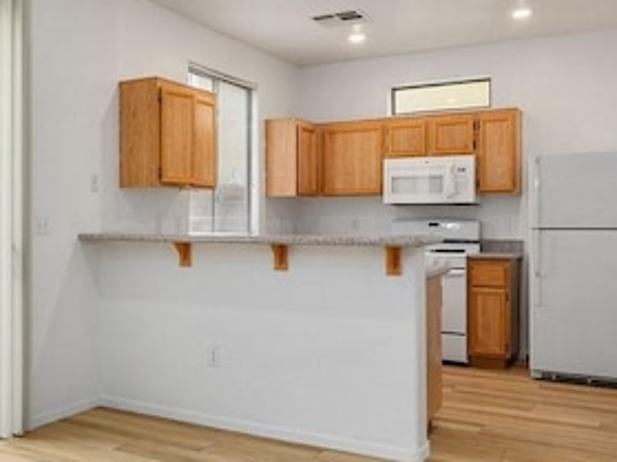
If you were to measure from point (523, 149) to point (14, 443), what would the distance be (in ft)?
16.2

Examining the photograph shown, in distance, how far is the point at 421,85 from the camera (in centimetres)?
715

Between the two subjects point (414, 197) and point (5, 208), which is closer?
point (5, 208)

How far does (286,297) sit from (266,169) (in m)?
3.09

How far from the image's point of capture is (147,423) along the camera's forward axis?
163 inches

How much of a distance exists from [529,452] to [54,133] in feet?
10.1

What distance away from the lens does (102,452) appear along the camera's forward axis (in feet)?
11.7

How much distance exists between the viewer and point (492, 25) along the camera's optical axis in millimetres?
6200

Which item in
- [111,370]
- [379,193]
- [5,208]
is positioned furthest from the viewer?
[379,193]

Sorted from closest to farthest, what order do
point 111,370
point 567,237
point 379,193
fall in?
point 111,370 < point 567,237 < point 379,193

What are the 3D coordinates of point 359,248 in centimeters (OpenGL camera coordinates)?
(23, -9, -379)

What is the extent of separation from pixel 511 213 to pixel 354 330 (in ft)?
11.2

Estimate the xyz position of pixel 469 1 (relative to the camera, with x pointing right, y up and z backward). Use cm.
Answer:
(110, 164, -546)

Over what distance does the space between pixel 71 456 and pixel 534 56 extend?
517 cm

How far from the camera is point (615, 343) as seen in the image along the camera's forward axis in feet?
18.6

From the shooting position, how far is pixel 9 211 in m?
3.66

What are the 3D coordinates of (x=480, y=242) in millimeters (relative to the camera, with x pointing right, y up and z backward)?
(1466, -91, -6884)

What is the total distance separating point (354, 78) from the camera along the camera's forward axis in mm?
7383

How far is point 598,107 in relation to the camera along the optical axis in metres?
6.55

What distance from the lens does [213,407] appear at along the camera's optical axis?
415 cm

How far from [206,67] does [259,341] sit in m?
2.73

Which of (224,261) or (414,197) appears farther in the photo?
(414,197)

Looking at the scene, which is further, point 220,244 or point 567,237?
point 567,237
